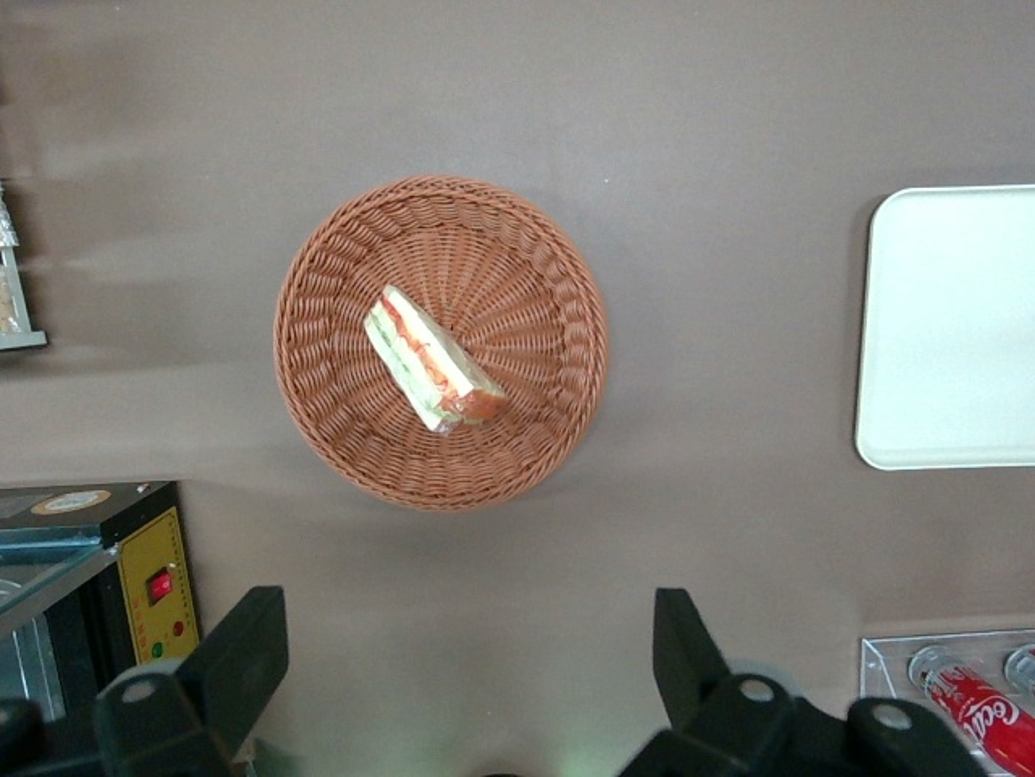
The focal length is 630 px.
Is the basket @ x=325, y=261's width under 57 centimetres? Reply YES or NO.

YES

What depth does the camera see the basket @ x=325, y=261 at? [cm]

55 centimetres

